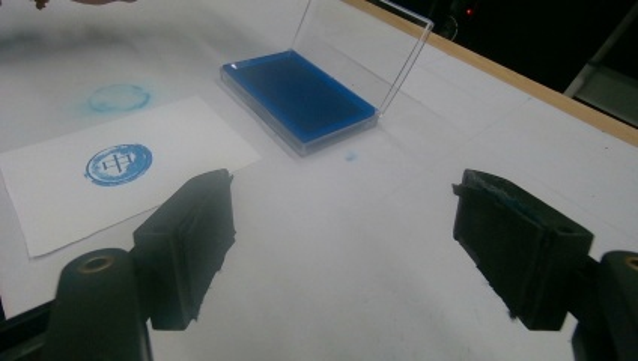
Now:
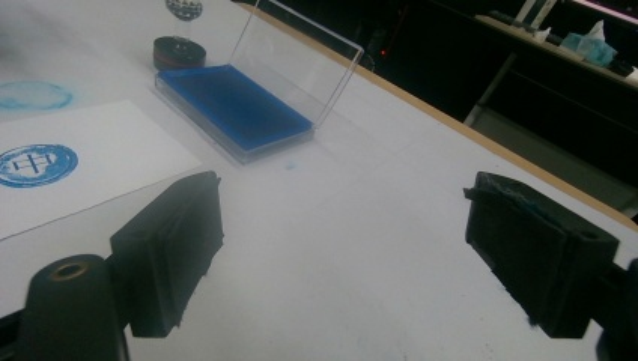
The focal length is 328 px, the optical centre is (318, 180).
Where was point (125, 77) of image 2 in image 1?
[195, 72]
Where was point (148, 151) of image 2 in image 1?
[212, 146]
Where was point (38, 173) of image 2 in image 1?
[121, 172]
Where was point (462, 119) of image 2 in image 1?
[564, 87]
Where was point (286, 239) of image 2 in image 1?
[343, 238]
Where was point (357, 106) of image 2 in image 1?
[429, 83]
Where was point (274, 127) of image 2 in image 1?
[335, 115]
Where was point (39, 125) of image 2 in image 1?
[123, 126]
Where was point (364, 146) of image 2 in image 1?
[435, 131]
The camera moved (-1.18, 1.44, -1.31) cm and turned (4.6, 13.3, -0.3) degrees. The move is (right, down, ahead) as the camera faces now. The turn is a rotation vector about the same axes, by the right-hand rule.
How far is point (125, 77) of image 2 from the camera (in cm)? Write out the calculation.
In image 1: (195, 72)
Lens distortion: small
Without the rotation = (195, 72) rotated by (-4.6, -13.3, 0.3) degrees = (103, 88)
Shift in x = 103 - 125 = -22 px
Pixels from centre = 103 - 318 = -215 px
Depth = (focal length * move right - pixels from centre * move ahead) / shift = (328 * (-1.18) - (-215) * (-1.31)) / (-22) = (-387.04 - 281.65) / (-22) = -668.69 / (-22) = 30.4 cm
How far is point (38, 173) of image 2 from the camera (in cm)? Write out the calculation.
In image 1: (121, 172)
Lens distortion: small
Without the rotation = (121, 172) rotated by (-4.6, -13.3, 0.3) degrees = (-2, 198)
Shift in x = -2 - 38 = -40 px
Pixels from centre = -2 - 318 = -320 px
Depth = (focal length * move right - pixels from centre * move ahead) / shift = (328 * (-1.18) - (-320) * (-1.31)) / (-40) = (-387.04 - 419.2) / (-40) = -806.24 / (-40) = 20.2 cm
